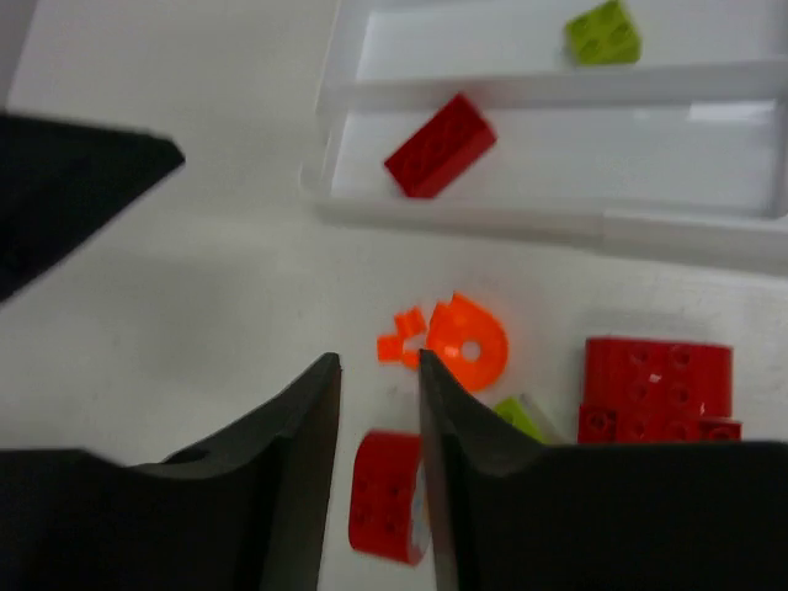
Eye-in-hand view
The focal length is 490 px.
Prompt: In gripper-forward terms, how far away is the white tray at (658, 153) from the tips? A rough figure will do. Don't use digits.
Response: fourteen centimetres

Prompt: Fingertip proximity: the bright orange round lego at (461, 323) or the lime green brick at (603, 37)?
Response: the bright orange round lego

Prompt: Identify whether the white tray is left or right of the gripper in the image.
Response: right

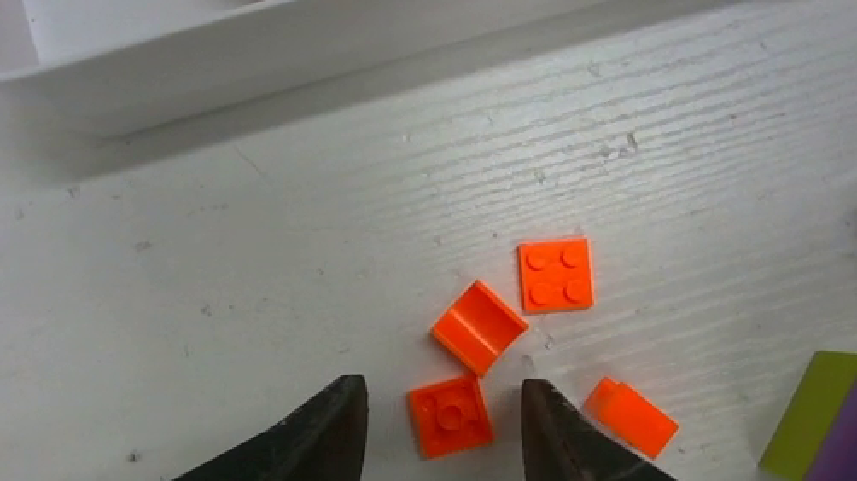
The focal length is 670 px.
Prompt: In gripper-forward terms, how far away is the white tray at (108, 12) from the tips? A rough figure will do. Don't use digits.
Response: seven centimetres

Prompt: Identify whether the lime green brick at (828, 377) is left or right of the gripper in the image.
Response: right

